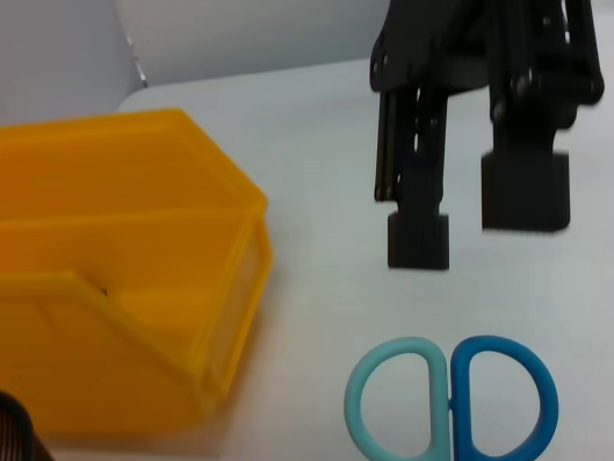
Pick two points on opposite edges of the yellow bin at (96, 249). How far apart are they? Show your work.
Physical span ≈ 16.9 cm
Edge pixels: (96, 119), (96, 433)
Span in pixels = 433 - 119 = 314 px
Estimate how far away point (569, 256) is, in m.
0.401
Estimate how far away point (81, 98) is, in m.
0.660
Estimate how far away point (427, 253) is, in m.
0.229
